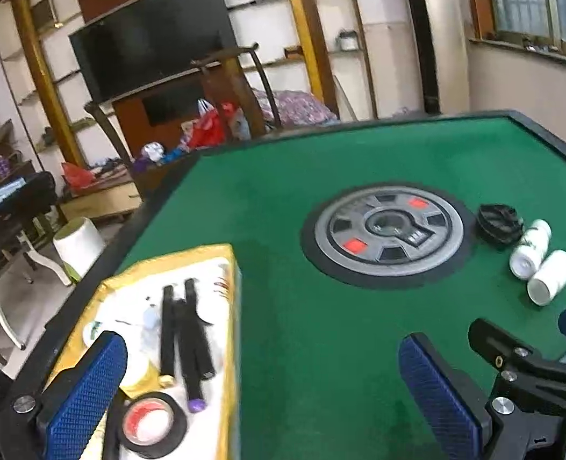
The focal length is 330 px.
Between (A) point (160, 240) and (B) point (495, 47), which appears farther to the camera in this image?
(B) point (495, 47)

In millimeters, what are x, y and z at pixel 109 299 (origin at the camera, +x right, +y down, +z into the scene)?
(-216, 86, 368)

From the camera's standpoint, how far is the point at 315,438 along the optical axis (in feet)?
0.69

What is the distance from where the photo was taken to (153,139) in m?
2.52

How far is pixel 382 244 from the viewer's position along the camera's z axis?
0.38 metres

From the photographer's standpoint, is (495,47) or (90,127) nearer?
(495,47)

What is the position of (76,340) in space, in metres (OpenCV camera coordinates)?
(-0.225, 0.122, 0.297)

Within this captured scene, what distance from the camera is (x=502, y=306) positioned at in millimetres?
262

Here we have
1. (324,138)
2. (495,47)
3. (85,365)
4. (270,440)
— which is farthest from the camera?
(495,47)

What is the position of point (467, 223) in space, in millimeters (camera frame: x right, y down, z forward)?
(233, -9, 372)

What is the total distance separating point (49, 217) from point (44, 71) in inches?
53.37

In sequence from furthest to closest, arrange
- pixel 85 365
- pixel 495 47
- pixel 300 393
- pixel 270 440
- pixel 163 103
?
pixel 163 103 > pixel 495 47 > pixel 300 393 > pixel 270 440 > pixel 85 365

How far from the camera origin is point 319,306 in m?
0.32

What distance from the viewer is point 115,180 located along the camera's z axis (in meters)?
2.30

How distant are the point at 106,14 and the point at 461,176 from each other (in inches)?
101.15

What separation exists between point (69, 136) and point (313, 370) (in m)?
3.07

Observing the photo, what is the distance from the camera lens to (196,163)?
2.533 feet

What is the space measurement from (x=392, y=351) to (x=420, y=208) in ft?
0.75

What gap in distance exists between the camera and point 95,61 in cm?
202.1

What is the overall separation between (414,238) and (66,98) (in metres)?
3.05

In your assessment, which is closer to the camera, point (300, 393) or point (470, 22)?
point (300, 393)

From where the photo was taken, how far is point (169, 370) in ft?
0.89

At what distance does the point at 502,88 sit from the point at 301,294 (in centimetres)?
194.4
